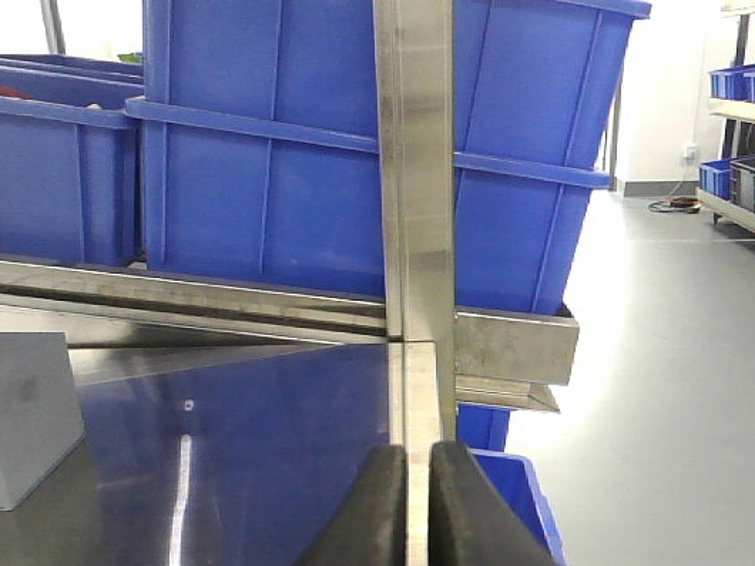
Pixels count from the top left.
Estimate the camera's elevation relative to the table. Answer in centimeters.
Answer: The camera is at 25 centimetres.
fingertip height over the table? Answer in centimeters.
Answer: The tips are 18 centimetres up.
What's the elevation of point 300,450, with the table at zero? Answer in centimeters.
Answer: It's 0 centimetres up.
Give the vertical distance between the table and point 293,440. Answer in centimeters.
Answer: It's 0 centimetres up.
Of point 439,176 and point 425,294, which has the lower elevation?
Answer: It's point 425,294.
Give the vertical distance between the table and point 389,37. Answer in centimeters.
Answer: It's 27 centimetres up.
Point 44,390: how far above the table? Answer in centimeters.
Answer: Its height is 5 centimetres.
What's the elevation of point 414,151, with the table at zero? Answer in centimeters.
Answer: Its height is 18 centimetres.
